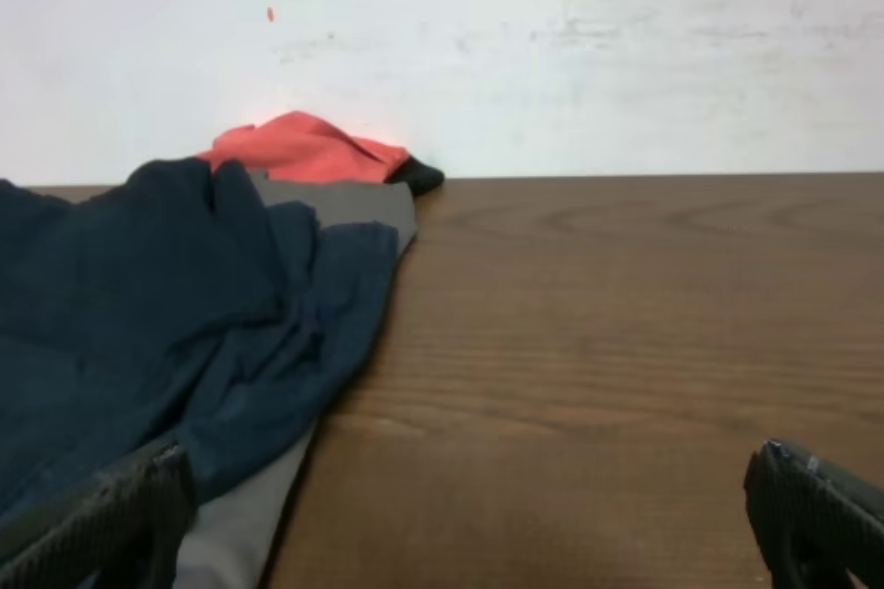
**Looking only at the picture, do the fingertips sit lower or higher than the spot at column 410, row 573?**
higher

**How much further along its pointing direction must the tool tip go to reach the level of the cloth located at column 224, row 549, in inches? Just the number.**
3.5

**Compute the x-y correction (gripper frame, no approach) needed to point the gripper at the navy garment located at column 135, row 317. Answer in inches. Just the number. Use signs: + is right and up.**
-7.5, -4.0

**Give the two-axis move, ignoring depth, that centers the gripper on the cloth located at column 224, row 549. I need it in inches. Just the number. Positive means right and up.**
-3.9, -5.3

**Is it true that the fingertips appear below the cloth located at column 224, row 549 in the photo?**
no

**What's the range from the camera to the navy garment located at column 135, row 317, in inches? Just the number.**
13.0

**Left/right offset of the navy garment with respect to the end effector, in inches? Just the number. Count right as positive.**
-7.5

